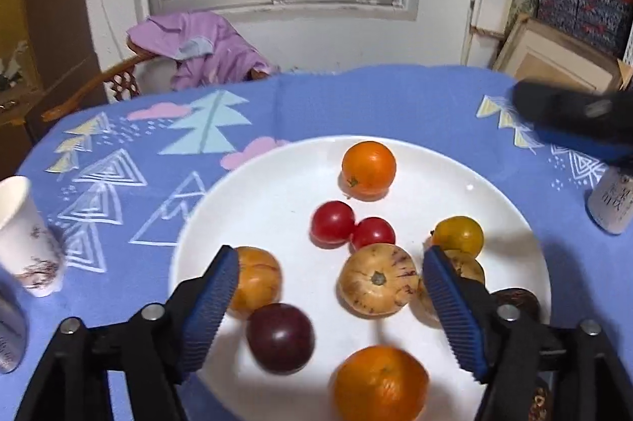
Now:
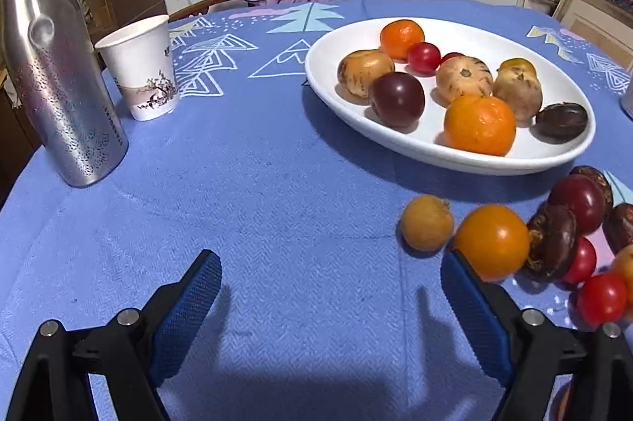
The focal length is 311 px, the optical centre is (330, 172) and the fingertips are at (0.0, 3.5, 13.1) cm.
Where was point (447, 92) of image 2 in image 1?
[352, 304]
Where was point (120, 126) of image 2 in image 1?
[15, 316]
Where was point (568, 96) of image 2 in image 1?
[521, 260]
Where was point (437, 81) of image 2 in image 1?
[342, 283]
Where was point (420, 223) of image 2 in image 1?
out of view
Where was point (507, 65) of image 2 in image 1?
[442, 240]
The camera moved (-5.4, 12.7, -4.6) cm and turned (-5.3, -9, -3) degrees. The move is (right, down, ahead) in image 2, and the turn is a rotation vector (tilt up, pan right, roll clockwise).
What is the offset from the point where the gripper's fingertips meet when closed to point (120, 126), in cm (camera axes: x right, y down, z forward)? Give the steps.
Same point in image 1: (15, 316)
Lens distortion: too large to triangulate
Depth by eye ~ 21.5 cm
Right of the camera ~ -17.5 cm
Down from the camera ~ -3.8 cm
Offset = (right, down, depth) - fingertips = (-17.5, -3.8, 21.5) - (0.0, 3.5, 13.1) = (-17.5, -7.3, 8.4) cm
Between the fingers? no
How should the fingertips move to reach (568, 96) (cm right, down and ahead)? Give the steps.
Same point in image 1: (521, 260)
Lens distortion: too large to triangulate
Depth by eye ~ 22.3 cm
Right of the camera ~ 22.5 cm
Down from the camera ~ -7.2 cm
Offset = (right, down, depth) - fingertips = (22.5, -7.2, 22.3) - (0.0, 3.5, 13.1) = (22.5, -10.7, 9.2) cm
Between the fingers? no
